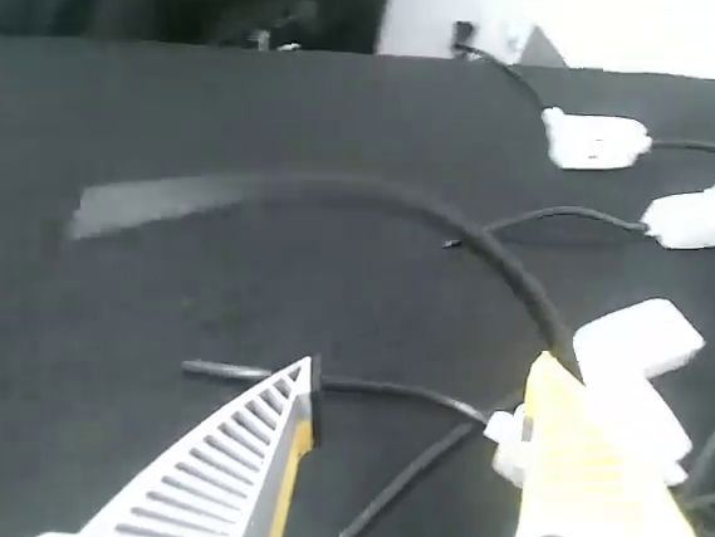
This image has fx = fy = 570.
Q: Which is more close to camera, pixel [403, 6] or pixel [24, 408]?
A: Pixel [24, 408]
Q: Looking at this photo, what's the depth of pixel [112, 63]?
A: 386 mm
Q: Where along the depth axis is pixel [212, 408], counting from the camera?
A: 230 mm
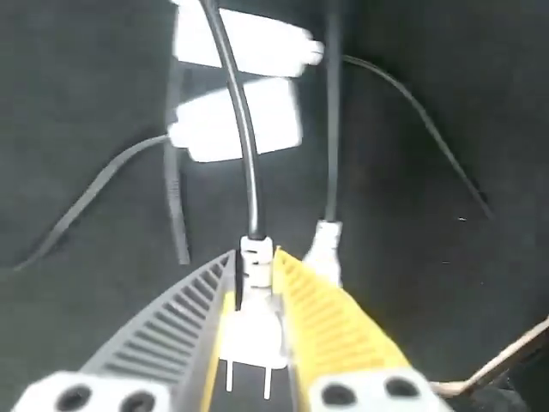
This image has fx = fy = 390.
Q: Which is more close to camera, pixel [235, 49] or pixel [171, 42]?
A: Pixel [235, 49]
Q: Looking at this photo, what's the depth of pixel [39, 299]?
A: 236 mm
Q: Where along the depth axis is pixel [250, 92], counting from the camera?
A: 166 mm
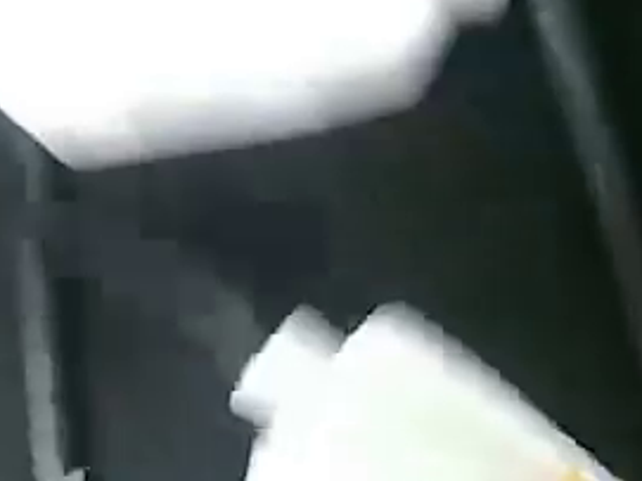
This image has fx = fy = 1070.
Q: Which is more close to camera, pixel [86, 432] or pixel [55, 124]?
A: Pixel [55, 124]
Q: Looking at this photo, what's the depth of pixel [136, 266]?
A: 142 mm
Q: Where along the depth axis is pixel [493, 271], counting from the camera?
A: 136 mm
